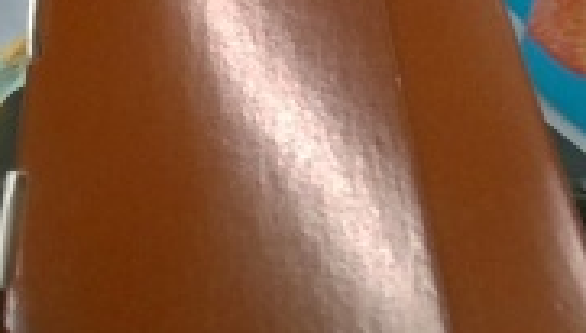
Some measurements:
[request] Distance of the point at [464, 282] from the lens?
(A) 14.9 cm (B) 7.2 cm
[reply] B
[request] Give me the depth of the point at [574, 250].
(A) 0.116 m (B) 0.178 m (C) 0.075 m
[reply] C
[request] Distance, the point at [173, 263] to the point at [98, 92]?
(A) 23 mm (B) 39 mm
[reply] A
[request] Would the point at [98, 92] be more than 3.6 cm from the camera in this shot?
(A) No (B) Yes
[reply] B
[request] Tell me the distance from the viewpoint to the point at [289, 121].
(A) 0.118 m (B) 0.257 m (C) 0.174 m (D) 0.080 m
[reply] D
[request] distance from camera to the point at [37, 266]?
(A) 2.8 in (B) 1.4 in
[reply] A
